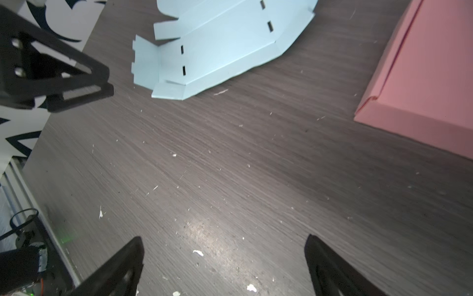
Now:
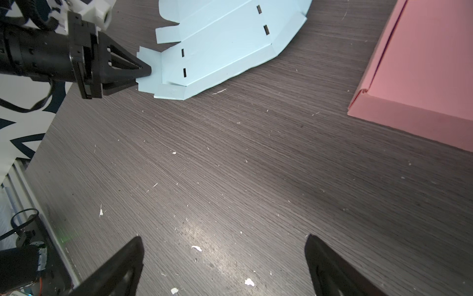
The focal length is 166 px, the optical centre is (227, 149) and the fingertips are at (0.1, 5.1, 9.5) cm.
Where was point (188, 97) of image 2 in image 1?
[187, 97]
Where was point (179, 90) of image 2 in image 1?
[178, 89]
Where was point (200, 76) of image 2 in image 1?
[200, 75]
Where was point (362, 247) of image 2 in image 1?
[366, 256]
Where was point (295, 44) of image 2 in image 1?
[301, 43]
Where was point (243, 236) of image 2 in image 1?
[245, 241]
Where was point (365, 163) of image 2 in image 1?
[371, 171]
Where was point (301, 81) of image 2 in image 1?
[306, 83]
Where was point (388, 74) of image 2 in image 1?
[399, 81]
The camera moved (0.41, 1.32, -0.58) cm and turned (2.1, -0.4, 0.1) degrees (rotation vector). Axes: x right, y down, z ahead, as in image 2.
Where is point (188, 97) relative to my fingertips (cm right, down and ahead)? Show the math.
Same point in image 1: (187, 97)
Lens distortion: small
Without the rotation = (187, 97) rotated by (-2.1, 0.4, -0.1) degrees = (189, 104)
Shift in y = 104 − 97 = 7 px, too small to triangulate
Depth by eye ≈ 27.6 cm
Right of the camera ≈ -6.6 cm
Down from the camera ≈ -8.0 cm
From the fingertips = (right, down, depth) − fingertips = (-6.6, -8.0, 27.6) − (0.1, 5.1, 9.5) = (-6.7, -13.1, 18.1) cm
Between the fingers? no
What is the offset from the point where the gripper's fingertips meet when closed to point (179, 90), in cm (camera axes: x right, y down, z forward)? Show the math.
Same point in image 1: (178, 89)
Lens distortion: small
Without the rotation = (178, 89) rotated by (-2.1, 0.4, -0.1) degrees = (180, 96)
Shift in y = 96 − 90 = 6 px, too small to triangulate
Depth by eye ≈ 28.3 cm
Right of the camera ≈ -8.3 cm
Down from the camera ≈ -9.3 cm
From the fingertips = (right, down, depth) − fingertips = (-8.3, -9.3, 28.3) − (0.1, 5.1, 9.5) = (-8.4, -14.4, 18.8) cm
Between the fingers? no
